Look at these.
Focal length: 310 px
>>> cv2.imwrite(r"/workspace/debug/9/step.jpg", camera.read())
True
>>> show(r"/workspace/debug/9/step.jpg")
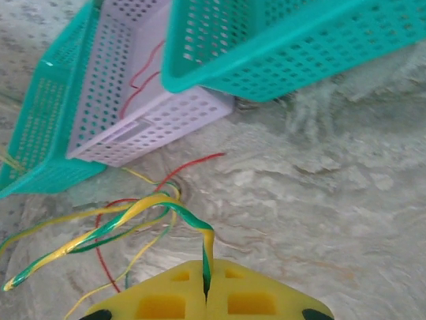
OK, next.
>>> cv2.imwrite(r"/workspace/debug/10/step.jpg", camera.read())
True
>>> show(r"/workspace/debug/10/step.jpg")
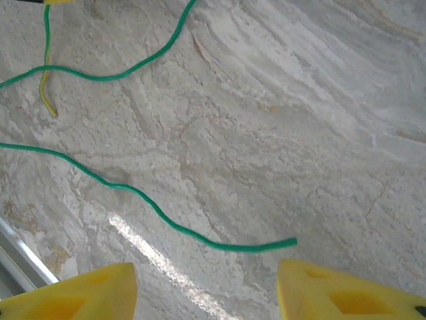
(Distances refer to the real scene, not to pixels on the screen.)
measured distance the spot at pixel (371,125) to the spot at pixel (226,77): 86 millimetres
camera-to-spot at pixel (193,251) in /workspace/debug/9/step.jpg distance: 319 millimetres
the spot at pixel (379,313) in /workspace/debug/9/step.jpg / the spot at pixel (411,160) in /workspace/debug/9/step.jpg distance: 103 millimetres
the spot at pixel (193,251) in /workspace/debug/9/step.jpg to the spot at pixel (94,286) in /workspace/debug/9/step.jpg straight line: 193 millimetres
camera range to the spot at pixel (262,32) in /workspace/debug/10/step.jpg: 188 millimetres
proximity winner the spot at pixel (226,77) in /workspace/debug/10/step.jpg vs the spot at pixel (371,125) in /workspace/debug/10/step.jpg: the spot at pixel (371,125) in /workspace/debug/10/step.jpg
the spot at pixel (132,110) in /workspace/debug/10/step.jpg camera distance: 205 millimetres
